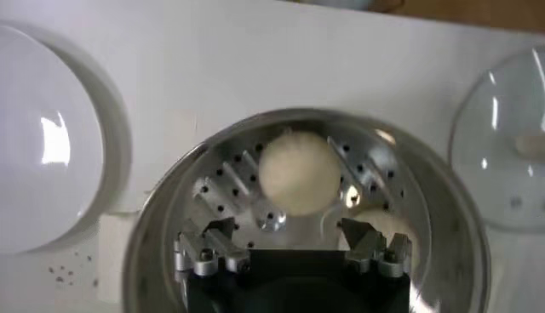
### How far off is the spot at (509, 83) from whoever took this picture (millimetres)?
421 millimetres

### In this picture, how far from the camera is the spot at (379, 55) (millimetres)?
409 millimetres

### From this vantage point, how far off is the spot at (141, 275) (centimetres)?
23.3 centimetres

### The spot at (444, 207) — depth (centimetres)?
25.8 centimetres

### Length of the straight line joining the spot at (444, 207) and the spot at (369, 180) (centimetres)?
7.1 centimetres

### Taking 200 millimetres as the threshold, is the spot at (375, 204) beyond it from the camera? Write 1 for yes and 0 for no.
1

